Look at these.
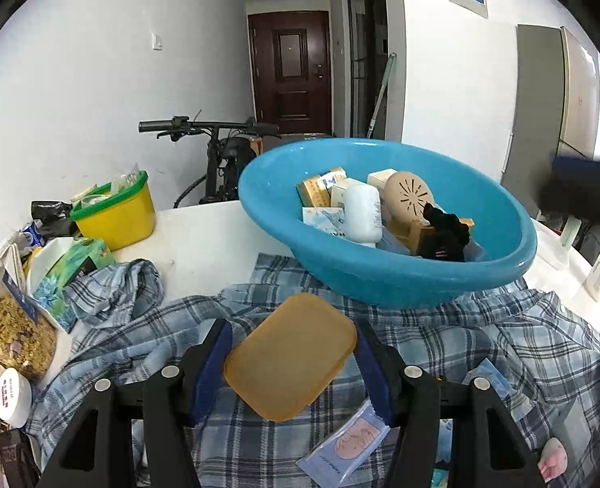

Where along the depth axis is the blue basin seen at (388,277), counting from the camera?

5.2 inches

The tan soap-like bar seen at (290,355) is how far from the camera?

3.9 inches

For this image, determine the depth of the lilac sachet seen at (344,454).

4.6 inches

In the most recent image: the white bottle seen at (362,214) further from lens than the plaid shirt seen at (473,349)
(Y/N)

Y

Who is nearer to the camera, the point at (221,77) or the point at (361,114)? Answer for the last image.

the point at (221,77)

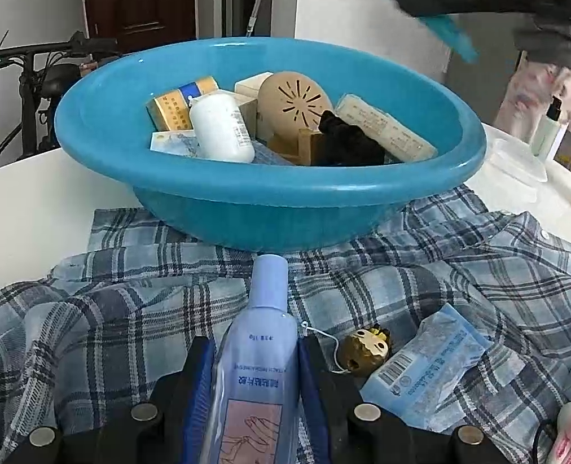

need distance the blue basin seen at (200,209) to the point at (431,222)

8.1 inches

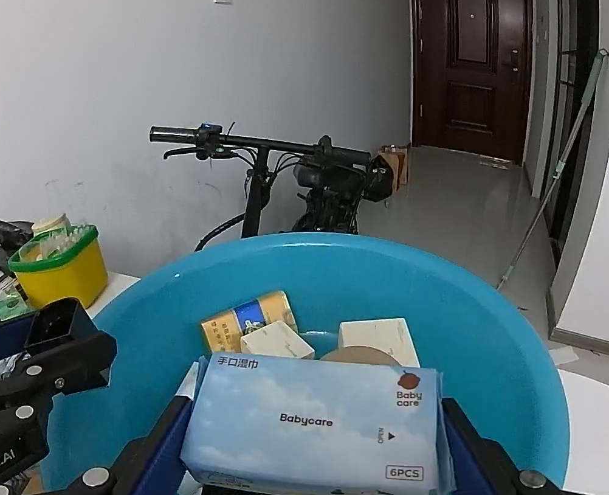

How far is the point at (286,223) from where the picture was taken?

66.2 inches

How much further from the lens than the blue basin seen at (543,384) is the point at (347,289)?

6.5 inches

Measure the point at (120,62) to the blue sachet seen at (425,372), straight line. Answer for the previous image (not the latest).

14.3 inches

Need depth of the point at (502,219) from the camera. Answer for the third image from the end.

9.0 inches

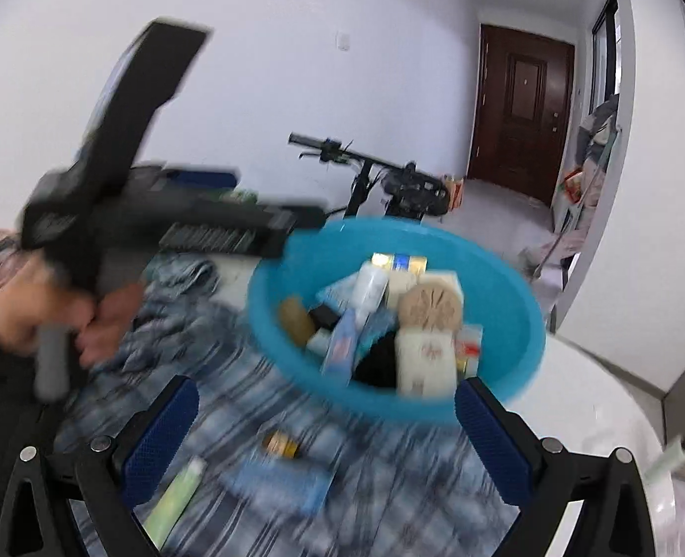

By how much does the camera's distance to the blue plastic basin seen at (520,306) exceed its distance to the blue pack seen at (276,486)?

4.6 inches

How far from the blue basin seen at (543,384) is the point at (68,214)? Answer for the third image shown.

36.1 inches

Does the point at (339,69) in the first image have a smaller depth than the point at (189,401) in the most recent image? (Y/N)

N

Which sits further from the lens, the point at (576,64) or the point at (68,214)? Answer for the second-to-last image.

the point at (576,64)

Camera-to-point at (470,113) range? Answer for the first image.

45.3 inches

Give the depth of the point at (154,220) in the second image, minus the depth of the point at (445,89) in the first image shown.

-32.6 inches

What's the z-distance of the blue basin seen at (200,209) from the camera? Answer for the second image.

7.5 inches

